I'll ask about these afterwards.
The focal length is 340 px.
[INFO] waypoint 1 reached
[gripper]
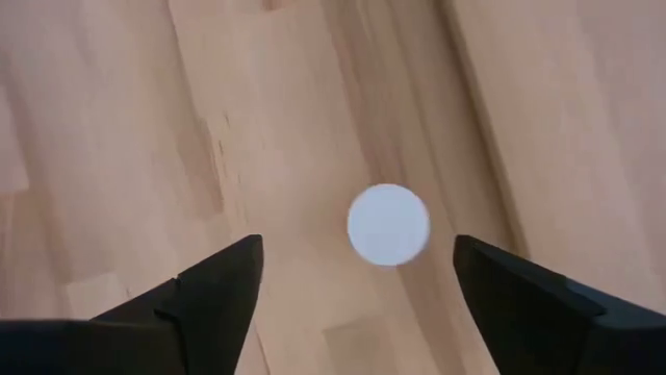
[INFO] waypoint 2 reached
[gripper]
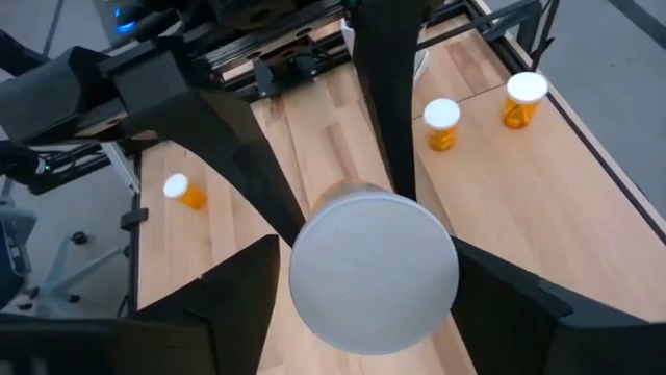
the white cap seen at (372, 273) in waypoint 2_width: 4.6 cm
